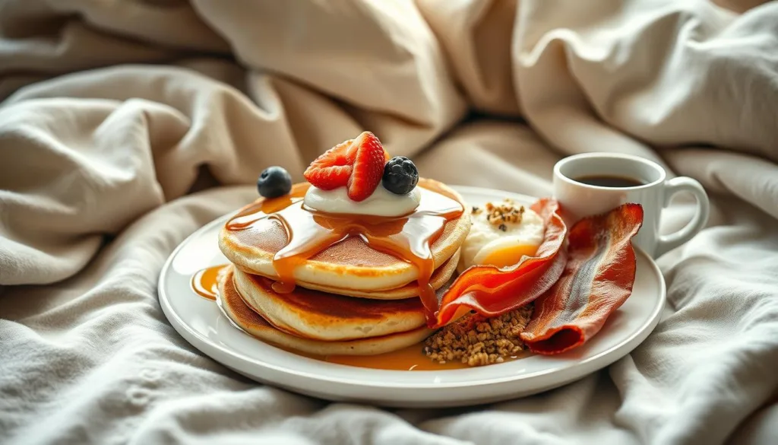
In this picture, how far from the camera is the white plate @ (396,382)? In metres, please. -> Around 0.539 m.
Is the strawberry @ (366,166) less than 1 m away from where the picture was taken? -> yes
Is the poached egg @ (501,235) out past 0.5 m from the camera? -> yes
In this picture, how far from the camera is the pancake @ (340,255)? In metres, please. -> The camera is 0.579 m from the pancake @ (340,255).
